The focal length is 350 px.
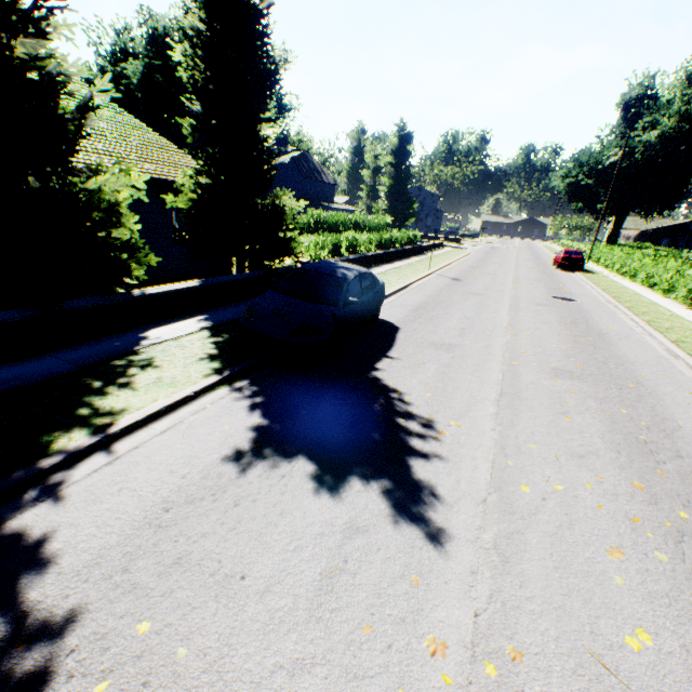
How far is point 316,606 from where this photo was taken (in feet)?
8.96

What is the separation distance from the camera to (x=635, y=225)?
63.8 metres

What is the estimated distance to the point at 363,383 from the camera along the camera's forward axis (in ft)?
21.1

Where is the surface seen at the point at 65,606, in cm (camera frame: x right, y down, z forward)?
(-210, 195, 260)

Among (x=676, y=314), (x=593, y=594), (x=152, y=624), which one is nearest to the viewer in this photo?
(x=152, y=624)

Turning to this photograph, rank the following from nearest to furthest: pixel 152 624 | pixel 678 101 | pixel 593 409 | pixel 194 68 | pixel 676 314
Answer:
pixel 152 624
pixel 593 409
pixel 194 68
pixel 676 314
pixel 678 101

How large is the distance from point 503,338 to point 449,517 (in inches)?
281

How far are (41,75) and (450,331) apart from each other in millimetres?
10015

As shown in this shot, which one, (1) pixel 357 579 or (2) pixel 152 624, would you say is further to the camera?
(1) pixel 357 579

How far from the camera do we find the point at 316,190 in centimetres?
5006

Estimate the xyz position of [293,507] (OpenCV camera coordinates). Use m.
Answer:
(-0.55, 1.69, 3.62)

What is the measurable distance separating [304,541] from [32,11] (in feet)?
28.8

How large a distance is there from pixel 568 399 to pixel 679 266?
783 inches

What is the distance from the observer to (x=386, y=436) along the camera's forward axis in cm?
493

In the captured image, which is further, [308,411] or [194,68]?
[194,68]

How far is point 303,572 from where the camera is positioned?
2977 millimetres

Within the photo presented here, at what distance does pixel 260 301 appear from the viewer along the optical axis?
7254 millimetres

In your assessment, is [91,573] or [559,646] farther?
[91,573]

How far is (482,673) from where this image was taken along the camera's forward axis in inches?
95.0

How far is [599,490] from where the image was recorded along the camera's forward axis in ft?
13.9

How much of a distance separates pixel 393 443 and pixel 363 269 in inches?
210

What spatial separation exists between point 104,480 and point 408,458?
351 cm

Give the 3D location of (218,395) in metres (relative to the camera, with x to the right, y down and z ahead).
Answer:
(-2.07, 0.80, 5.63)
